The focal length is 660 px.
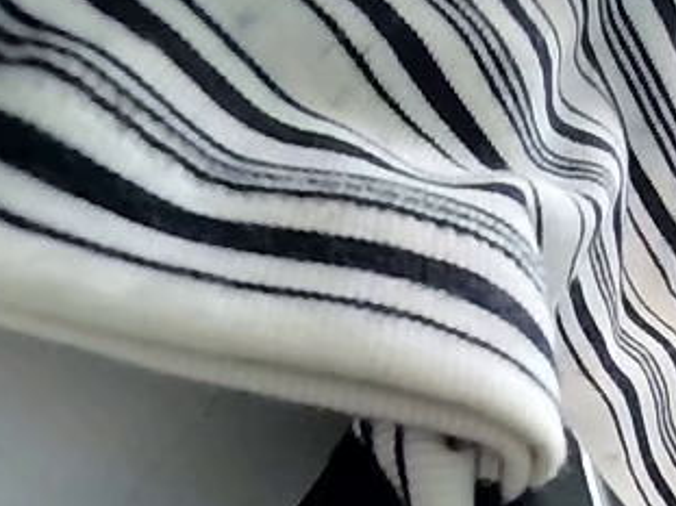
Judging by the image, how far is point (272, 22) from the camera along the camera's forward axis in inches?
3.28

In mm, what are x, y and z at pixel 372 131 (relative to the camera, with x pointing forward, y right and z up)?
(85, 5, 15)

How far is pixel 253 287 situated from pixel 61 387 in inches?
1.11

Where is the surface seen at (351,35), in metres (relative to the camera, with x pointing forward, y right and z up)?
(0.087, 0.002, 0.026)

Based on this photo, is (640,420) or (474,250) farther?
(640,420)

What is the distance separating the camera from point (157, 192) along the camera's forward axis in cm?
7.0

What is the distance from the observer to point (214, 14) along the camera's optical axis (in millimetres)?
81

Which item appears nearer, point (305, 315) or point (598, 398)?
point (305, 315)

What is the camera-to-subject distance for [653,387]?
0.391 feet

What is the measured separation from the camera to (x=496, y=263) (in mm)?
64

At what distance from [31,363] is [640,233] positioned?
104 millimetres

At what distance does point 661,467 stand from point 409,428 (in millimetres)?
85

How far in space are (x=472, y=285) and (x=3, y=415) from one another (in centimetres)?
5.1

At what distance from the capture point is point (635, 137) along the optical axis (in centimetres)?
12.4

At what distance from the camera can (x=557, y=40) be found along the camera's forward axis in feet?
0.356

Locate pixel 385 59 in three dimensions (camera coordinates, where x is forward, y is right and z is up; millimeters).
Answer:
(89, 6, 24)

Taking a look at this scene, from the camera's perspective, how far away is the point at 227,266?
0.213ft

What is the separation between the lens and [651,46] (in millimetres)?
123

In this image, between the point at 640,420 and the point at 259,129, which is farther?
the point at 640,420

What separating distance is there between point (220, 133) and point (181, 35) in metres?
0.012

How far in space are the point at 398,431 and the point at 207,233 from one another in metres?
0.026
